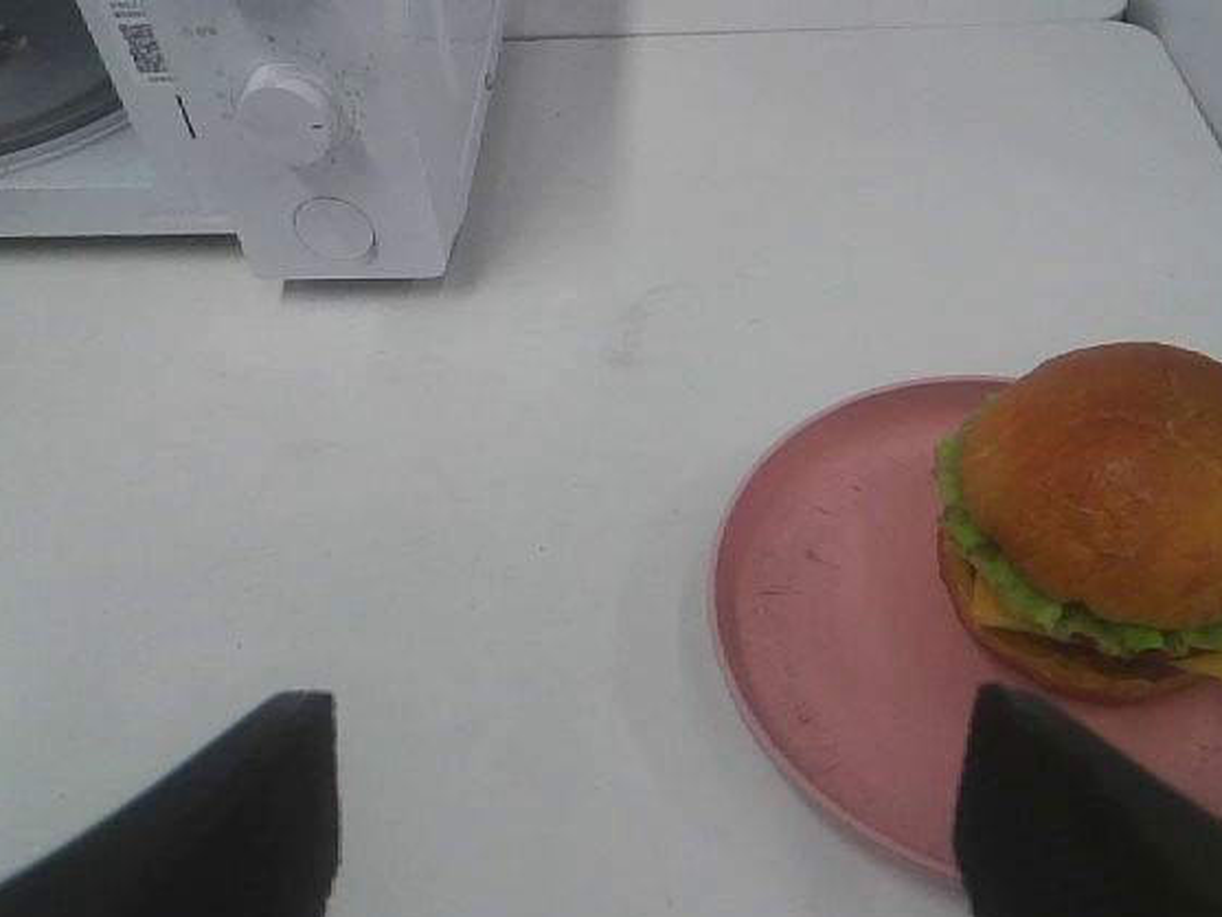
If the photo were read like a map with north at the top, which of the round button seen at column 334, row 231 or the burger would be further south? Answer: The burger.
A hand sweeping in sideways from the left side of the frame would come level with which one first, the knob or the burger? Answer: The knob.
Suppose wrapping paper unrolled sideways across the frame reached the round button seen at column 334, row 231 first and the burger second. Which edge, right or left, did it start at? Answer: Left.
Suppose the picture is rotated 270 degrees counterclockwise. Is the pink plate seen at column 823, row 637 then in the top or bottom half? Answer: Bottom.
